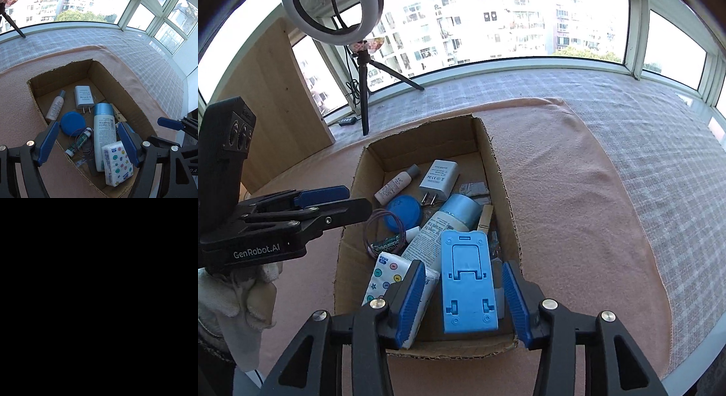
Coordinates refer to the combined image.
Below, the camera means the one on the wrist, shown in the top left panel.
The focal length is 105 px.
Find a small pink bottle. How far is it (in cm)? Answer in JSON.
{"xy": [55, 107], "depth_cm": 19.2}
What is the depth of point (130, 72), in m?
0.374
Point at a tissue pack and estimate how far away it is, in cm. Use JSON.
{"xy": [118, 163], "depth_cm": 13.1}
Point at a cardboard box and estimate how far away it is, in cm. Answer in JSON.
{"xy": [122, 88], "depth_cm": 22.4}
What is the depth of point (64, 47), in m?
0.347
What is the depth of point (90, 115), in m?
0.230
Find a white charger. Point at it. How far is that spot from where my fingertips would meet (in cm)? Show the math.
Where the fingertips would meet: at (88, 121), depth ≈ 13.1 cm
White charger: at (84, 97), depth ≈ 22.0 cm
Ahead = object depth - fingertip depth = 22.0 - 13.1 = 8.9 cm
Right of the fingertips ≈ -0.9 cm
Down from the fingertips ≈ -2.7 cm
Distance = √(ahead² + right² + down²) = √(8.9² + (-0.9)² + (-2.7)²) = 9.3 cm
